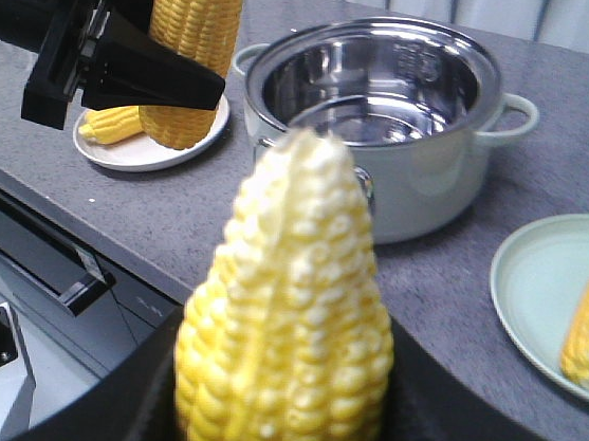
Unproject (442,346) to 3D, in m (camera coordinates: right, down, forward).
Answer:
(0.124, 0.105, 0.441)

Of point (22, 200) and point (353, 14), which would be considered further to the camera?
point (353, 14)

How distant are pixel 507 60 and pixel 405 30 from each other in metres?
0.299

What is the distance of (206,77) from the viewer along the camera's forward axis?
28.8 centimetres

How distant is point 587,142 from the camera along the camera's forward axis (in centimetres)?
61.4

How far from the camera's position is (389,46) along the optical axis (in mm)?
563

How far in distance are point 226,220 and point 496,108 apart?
289 mm

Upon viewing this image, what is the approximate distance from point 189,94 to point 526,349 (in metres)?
0.313

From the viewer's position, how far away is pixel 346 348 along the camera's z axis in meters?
0.083

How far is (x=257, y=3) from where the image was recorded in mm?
1010

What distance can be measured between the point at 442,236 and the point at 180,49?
34.8cm

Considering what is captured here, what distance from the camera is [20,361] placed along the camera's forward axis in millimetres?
539

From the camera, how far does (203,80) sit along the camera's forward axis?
11.36 inches

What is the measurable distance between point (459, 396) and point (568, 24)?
82.5 cm

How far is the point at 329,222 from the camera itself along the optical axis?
0.260ft

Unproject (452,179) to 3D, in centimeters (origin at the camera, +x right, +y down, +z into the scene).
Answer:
(13.7, -3.6, 45.8)

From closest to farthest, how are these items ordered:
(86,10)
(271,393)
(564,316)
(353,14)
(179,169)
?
(271,393), (86,10), (564,316), (179,169), (353,14)

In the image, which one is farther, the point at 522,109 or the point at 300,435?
the point at 522,109

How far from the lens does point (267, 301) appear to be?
0.080 metres

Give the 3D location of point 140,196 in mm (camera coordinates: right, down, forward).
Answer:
(-183, -29, 617)

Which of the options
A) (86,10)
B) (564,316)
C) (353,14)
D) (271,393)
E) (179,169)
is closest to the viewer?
(271,393)

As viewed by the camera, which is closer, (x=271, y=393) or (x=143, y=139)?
(x=271, y=393)

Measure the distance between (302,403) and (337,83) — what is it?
0.541m
